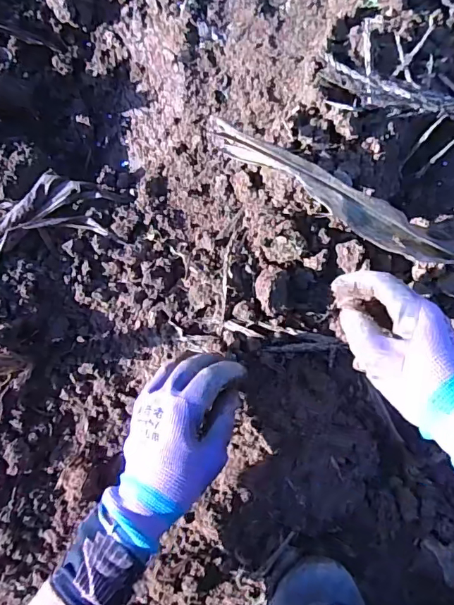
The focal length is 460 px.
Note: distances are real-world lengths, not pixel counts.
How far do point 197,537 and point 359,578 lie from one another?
163 mm

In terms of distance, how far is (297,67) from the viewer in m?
0.469

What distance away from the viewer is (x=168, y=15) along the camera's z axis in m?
0.485

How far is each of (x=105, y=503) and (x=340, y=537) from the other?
24.0 centimetres

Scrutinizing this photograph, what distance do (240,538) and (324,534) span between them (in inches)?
3.26

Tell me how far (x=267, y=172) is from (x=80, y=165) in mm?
237

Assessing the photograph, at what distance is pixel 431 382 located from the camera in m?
0.316

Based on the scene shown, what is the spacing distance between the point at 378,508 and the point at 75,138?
1.692 ft

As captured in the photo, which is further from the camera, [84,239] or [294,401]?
[84,239]

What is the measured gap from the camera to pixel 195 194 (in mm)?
485

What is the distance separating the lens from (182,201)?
49.5 cm

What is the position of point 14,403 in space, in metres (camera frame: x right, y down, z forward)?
(-0.232, 0.109, 0.497)

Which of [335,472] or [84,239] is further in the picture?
[84,239]

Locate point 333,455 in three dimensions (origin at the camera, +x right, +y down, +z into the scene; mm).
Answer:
(100, 145, 454)

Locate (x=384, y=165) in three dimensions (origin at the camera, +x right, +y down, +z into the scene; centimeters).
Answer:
(14.9, -13.1, 44.3)

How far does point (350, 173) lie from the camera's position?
0.426m

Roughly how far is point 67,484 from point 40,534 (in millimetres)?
63

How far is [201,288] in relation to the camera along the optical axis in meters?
0.477

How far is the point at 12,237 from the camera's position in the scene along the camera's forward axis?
1.573 feet

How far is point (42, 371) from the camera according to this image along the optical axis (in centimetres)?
49.9
